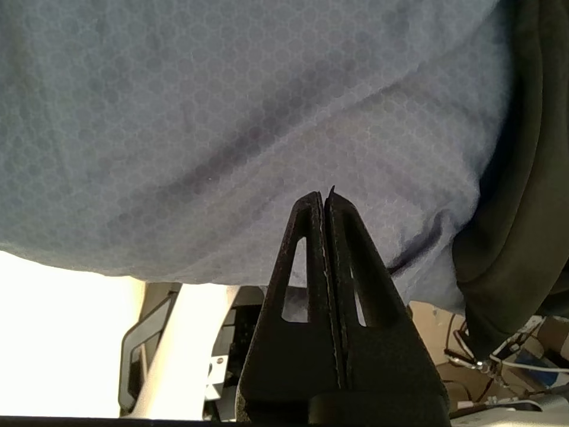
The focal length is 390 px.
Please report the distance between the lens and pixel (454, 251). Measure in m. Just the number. 0.268
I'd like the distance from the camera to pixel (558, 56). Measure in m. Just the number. 0.193
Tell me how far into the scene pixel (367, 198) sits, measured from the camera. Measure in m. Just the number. 0.232
